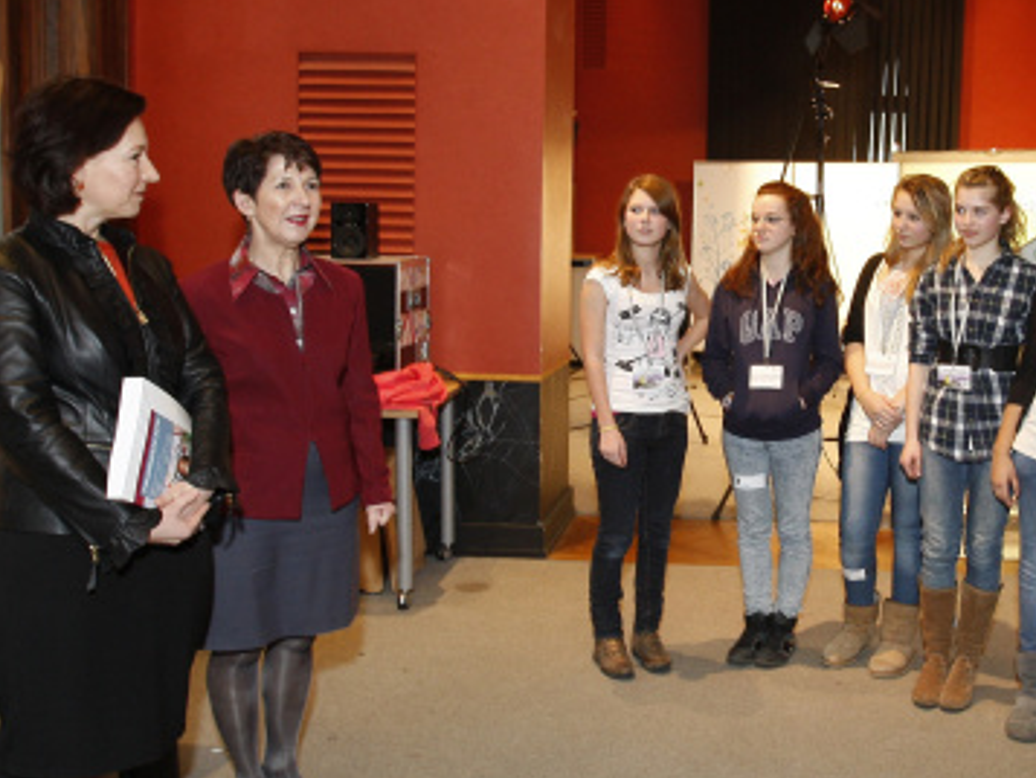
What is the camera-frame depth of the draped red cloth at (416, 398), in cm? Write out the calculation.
Opposite edges: (421, 361), (421, 450)
Real span across the line of sight ≈ 33.0 cm
Apparent span = 450 − 361 = 89 px
Focal length ≈ 1330 px
Depth = focal length × real span / apparent span = 1330 × 33.0 / 89 = 493.1 cm
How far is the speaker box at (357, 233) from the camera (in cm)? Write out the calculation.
Opposite edges: (354, 200), (354, 258)
Real span across the line of sight ≈ 22.8 cm
Apparent span = 258 − 200 = 58 px
Depth = focal length × real span / apparent span = 1330 × 22.8 / 58 = 522.8 cm
